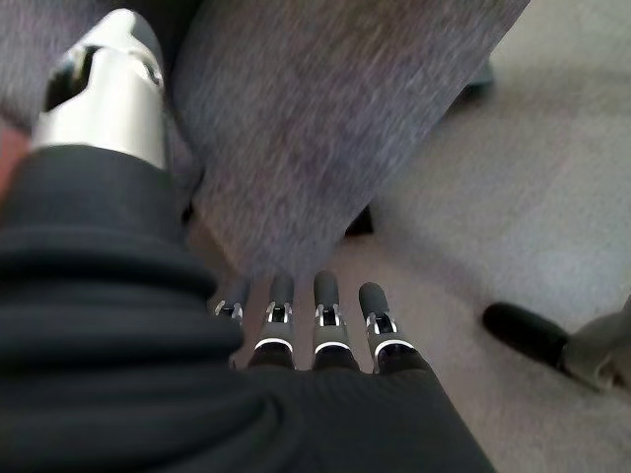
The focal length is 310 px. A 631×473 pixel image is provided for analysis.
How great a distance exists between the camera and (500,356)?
56.0 centimetres

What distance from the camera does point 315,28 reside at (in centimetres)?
44.3

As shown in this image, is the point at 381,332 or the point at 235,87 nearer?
the point at 381,332

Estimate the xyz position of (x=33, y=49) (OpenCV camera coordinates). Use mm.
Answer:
(-379, -245, 477)

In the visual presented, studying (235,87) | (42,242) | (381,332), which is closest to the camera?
(42,242)

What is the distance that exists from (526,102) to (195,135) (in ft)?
2.209

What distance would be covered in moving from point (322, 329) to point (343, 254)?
2.243 feet

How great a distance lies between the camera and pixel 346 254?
2.585ft

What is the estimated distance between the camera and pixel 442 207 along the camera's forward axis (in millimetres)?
693

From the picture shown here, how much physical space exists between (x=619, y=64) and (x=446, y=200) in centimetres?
37.0

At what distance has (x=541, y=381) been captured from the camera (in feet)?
1.700

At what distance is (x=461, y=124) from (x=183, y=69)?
63.2 centimetres

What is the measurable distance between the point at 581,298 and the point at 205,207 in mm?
632

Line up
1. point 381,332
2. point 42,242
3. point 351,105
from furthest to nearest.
point 351,105
point 381,332
point 42,242

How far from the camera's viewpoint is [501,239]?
2.007 ft

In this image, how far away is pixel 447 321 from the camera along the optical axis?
2.051 feet

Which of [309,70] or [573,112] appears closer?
[309,70]

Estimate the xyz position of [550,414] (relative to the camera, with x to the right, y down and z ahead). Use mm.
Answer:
(412, 316, 502)

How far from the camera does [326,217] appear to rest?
47.3 cm

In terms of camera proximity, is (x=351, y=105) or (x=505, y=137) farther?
(x=505, y=137)

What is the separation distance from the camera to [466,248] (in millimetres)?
642

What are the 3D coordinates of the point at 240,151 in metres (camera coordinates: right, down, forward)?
(-0.079, -0.100, 0.482)

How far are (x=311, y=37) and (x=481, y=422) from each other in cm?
68.8
